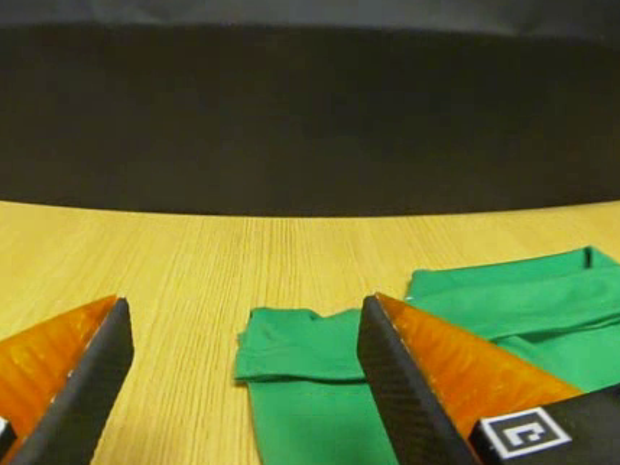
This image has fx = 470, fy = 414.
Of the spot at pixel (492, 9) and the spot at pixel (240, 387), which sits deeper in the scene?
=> the spot at pixel (492, 9)
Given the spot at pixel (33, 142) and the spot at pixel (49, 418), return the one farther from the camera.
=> the spot at pixel (33, 142)
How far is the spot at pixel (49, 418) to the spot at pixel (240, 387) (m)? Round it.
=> 0.15 metres
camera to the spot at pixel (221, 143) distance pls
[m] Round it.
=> 0.34 metres
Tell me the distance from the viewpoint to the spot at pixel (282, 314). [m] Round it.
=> 0.27 metres
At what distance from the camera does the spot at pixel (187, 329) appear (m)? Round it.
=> 0.25 metres
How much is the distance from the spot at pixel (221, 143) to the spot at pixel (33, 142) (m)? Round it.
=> 0.16 metres
